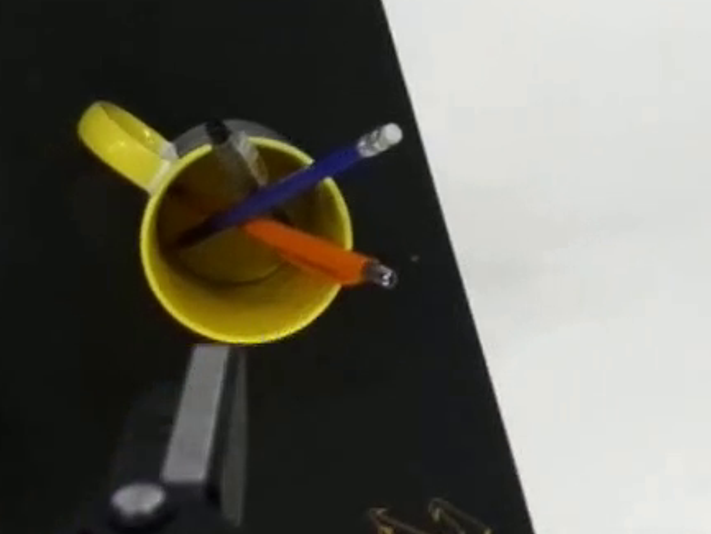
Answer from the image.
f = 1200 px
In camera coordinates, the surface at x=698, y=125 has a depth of 57.4cm.
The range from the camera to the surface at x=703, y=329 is 59.7cm.
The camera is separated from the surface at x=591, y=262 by 57.9cm.
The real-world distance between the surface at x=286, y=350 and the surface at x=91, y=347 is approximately 8.9cm.
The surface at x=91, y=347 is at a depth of 54.1cm.
